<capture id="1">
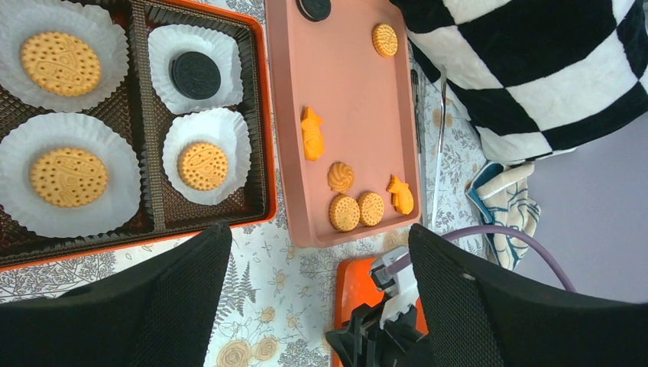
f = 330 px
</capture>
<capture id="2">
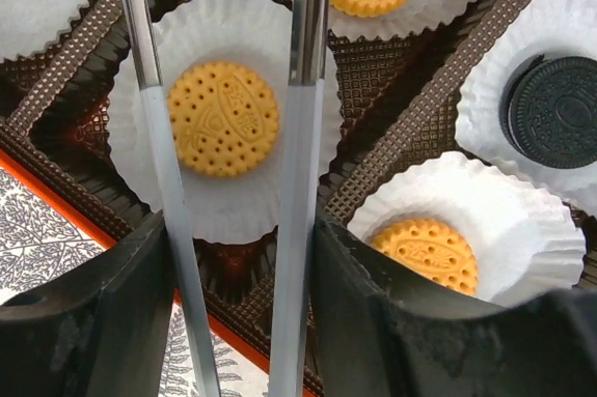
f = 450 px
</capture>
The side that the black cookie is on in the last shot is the right.
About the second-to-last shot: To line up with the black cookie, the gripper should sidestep left.
